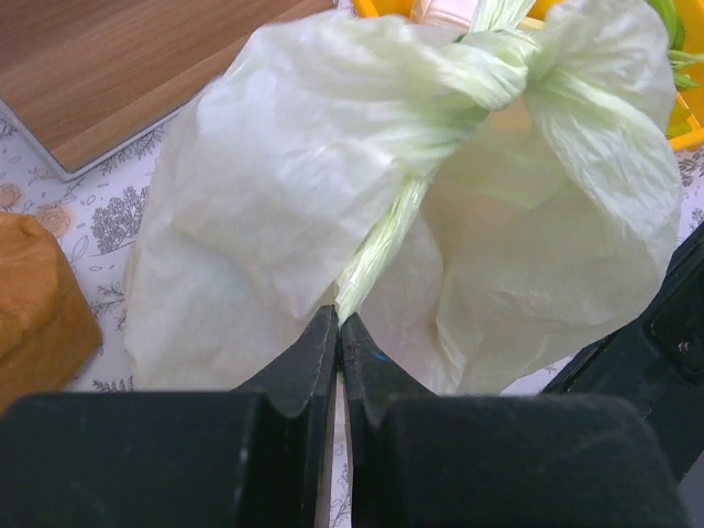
How far is the point at column 260, row 304 from me, looking through this camera in mm? Number only.
160
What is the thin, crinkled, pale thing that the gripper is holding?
a plastic bag
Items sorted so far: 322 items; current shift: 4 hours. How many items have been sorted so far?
So far, 322 items have been sorted.
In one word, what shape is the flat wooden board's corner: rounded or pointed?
Rounded
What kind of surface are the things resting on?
a floral-patterned tablecloth
Can you tell how far the point at column 107, row 167 is from the camera in mm? Number only.
347
From the camera's point of view, is the point at column 359, row 404 or the point at column 277, row 21 farther away?
point at column 277, row 21
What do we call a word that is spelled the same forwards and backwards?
A word spelled the same forwards and backwards is called a palindrome.
camera to the knot at column 495, row 66 distance pls
Answer in mm. Number only.
123
